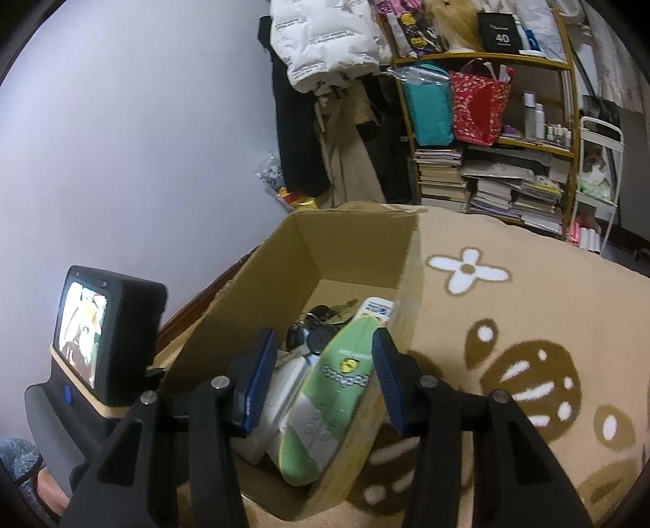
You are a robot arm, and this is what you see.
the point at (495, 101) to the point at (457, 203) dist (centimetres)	46.8
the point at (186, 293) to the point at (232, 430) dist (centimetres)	113.9
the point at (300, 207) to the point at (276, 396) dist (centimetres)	99.0
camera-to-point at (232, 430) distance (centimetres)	6.2
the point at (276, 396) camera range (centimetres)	18.6
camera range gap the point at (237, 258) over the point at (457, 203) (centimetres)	25.9
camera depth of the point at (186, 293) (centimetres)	102.3
